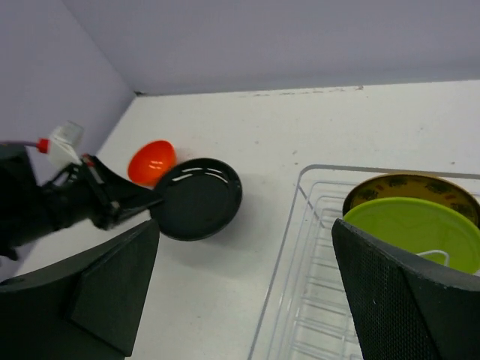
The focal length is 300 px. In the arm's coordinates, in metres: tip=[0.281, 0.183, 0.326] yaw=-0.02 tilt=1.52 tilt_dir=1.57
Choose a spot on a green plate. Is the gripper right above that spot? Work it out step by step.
Green plate: at (417, 225)
Where the gripper would land: (328, 331)
Error right in the image ~ 0.120 m
Error up in the image ~ 0.077 m
Image right, in the arm's axes = (cos(yaw), sin(yaw)) = (cos(-0.02), sin(-0.02)) = (1.000, -0.020)
Image up, in the arm's axes = (-sin(yaw), cos(yaw)) = (0.020, 1.000)
Move = error right * image right + error up * image up = 0.120 * (1.000, -0.020) + 0.077 * (0.020, 1.000) = (0.122, 0.075) m
New position = tip + move = (0.281, 0.183) + (0.122, 0.075) = (0.403, 0.258) m
Distance to move = sqrt(0.122**2 + 0.075**2) = 0.143 m
Lined up (within 0.02 m)? 0.143 >= 0.02, so no
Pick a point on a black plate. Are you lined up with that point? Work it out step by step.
Black plate: at (200, 190)
Where the gripper would land: (328, 331)
Error right in the image ~ -0.160 m
Error up in the image ~ 0.202 m
Image right, in the arm's axes = (cos(yaw), sin(yaw)) = (cos(-0.02), sin(-0.02)) = (1.000, -0.020)
Image up, in the arm's axes = (-sin(yaw), cos(yaw)) = (0.020, 1.000)
Move = error right * image right + error up * image up = -0.160 * (1.000, -0.020) + 0.202 * (0.020, 1.000) = (-0.156, 0.205) m
New position = tip + move = (0.281, 0.183) + (-0.156, 0.205) = (0.125, 0.388) m
Distance to move = sqrt((-0.156)**2 + 0.205**2) = 0.258 m
Lined up (within 0.02 m)? 0.258 >= 0.02, so no
